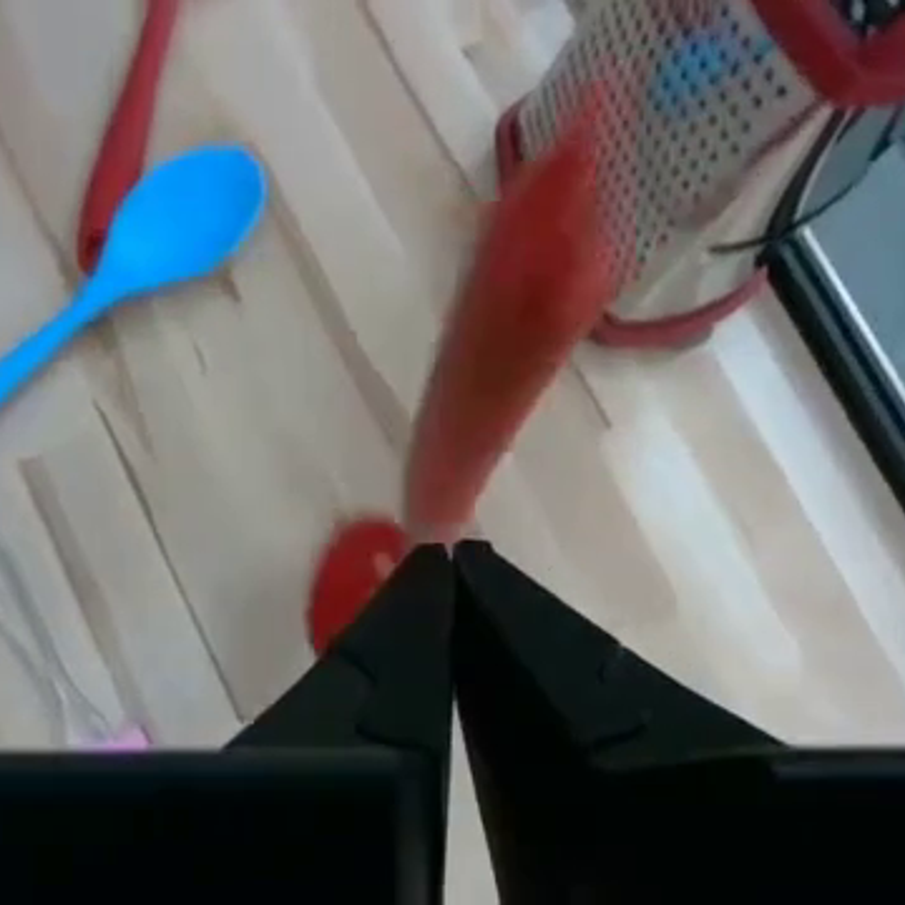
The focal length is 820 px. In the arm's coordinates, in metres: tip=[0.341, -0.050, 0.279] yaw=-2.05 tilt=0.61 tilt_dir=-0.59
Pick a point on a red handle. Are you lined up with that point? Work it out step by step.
Red handle: pixel (119, 167)
Where the gripper would land if lowered vertically: (365, 642)
Offset right in the picture ≈ -0.129 m
Offset up in the picture ≈ 0.231 m
Picture right, in the arm's axes = (cos(yaw), sin(yaw)) = (cos(-2.05), sin(-2.05)) = (-0.461, -0.887)
Picture up, in the arm's axes = (-sin(yaw), cos(yaw)) = (0.887, -0.461)
Move = offset right · picture right + offset up · picture up = -0.129 · (-0.461, -0.887) + 0.231 · (0.887, -0.461) = (0.264, 0.008) m
Goal = tip + move = (0.341, -0.050) + (0.264, 0.008) = (0.605, -0.042) m
Distance to move = √(0.264² + 0.008²) = 0.264 m
Lined up (within 0.02 m)? 0.264 ≥ 0.02, so no
